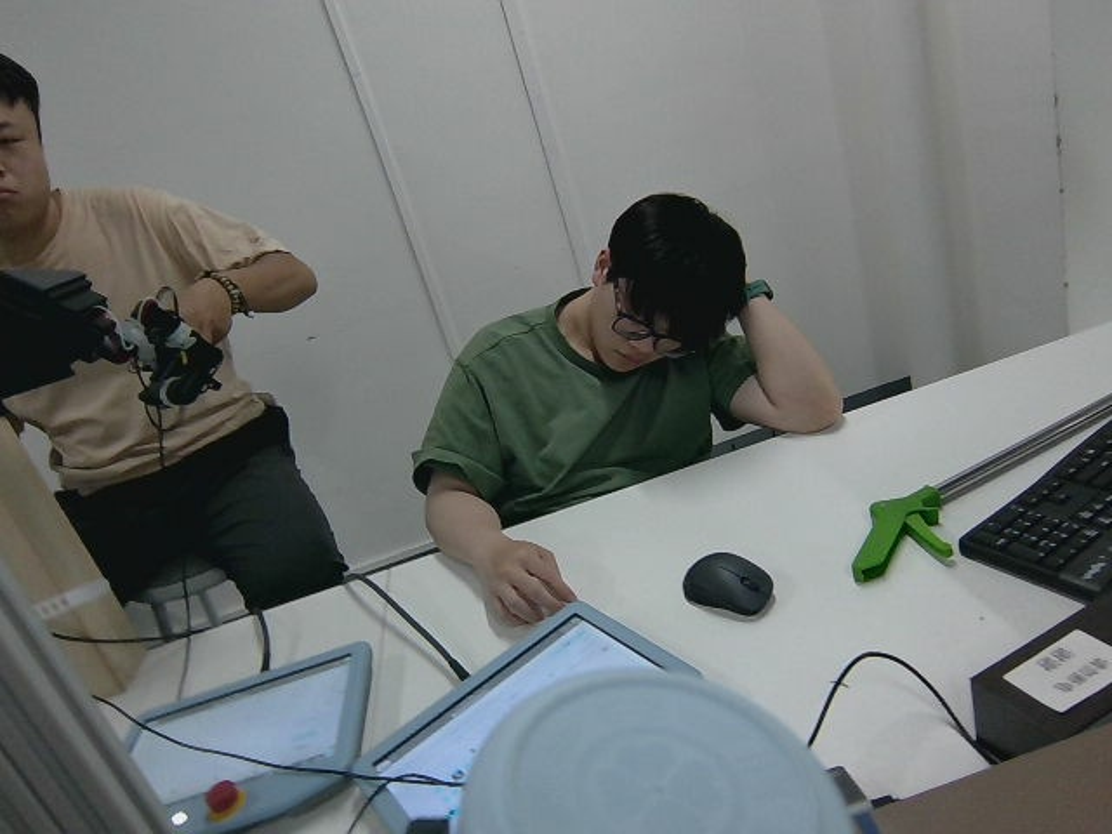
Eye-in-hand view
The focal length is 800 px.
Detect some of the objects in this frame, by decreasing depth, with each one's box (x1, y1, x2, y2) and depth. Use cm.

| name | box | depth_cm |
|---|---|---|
| stool | [136, 554, 228, 639] | 144.3 |
| eyeglasses | [612, 280, 693, 358] | 114.4 |
| brown cardboard box | [0, 417, 144, 697] | 101.8 |
| green grabber tool | [851, 394, 1112, 582] | 89.7 |
| gray tablet device | [127, 643, 372, 834] | 88.2 |
| black computer mouse | [683, 553, 773, 617] | 87.5 |
| black keyboard | [959, 420, 1112, 601] | 80.3 |
| gray tablet device | [353, 601, 698, 834] | 77.7 |
| black box | [971, 594, 1112, 758] | 58.9 |

